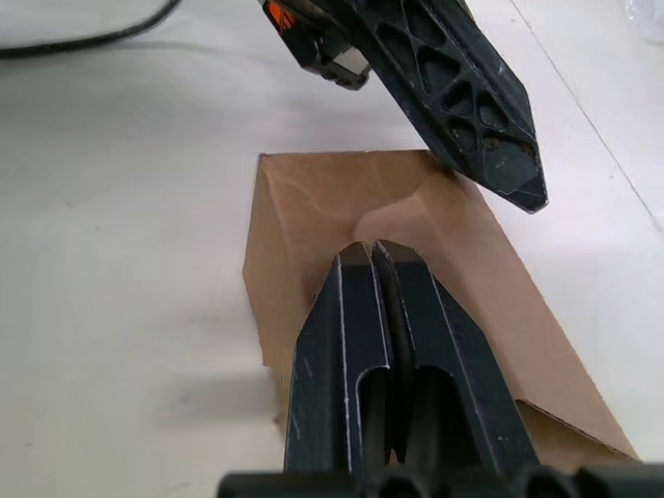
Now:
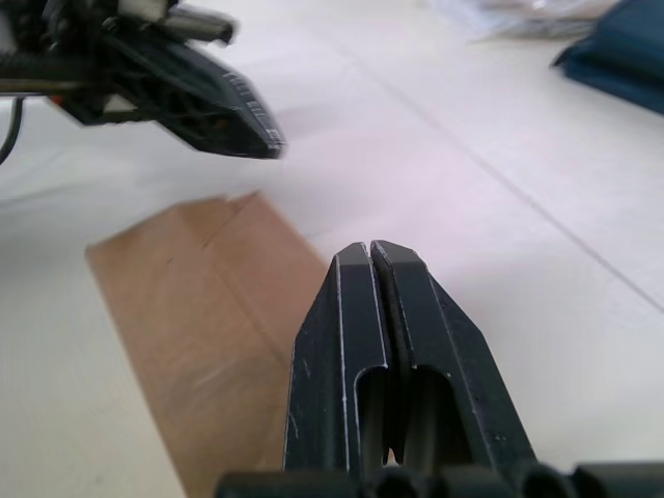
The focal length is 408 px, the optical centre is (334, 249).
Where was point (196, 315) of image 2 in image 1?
hidden
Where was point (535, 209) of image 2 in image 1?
out of view
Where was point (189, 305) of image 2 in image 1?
hidden
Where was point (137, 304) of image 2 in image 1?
[304, 244]
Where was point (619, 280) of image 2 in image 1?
out of view
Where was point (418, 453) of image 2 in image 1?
on the gripper
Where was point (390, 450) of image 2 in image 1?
on the gripper
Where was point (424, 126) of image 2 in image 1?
[583, 119]
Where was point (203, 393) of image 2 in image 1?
hidden
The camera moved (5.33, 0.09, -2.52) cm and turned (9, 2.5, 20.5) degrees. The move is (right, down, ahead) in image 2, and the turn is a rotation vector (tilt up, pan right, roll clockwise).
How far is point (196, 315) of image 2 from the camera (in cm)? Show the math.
Match in image 1: hidden, so can't triangulate
Estimated depth: about 12.0 cm
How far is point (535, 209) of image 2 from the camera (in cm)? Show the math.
Match in image 1: out of view, so can't triangulate
Estimated depth: about 26.7 cm
